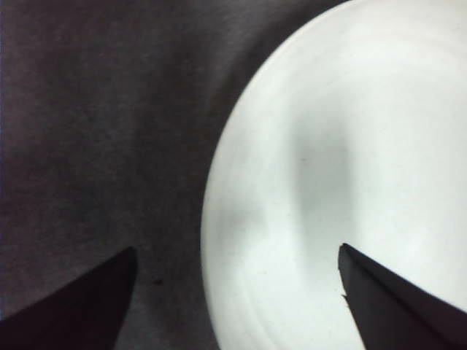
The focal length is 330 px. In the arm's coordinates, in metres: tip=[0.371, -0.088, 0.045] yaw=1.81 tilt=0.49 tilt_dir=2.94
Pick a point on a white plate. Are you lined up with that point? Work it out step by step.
White plate: pixel (351, 146)
Going straight down, the gripper lands at: (236, 251)
Error right in the picture ≈ 0.059 m
Error up in the picture ≈ 0.046 m
Picture right, in the arm's axes = (cos(yaw), sin(yaw)) = (cos(1.81), sin(1.81)) = (-0.237, 0.972)
Picture up, in the arm's axes = (-sin(yaw), cos(yaw)) = (-0.972, -0.237)
Move = error right × picture right + error up × picture up = 0.059 × (-0.237, 0.972) + 0.046 × (-0.972, -0.237) = (-0.059, 0.046) m
New position = tip + move = (0.371, -0.088) + (-0.059, 0.046) = (0.312, -0.042) m
Length of the move = √((-0.059)² + 0.046²) = 0.075 m
Lined up (within 0.02 m)? 0.075 ≥ 0.02, so no
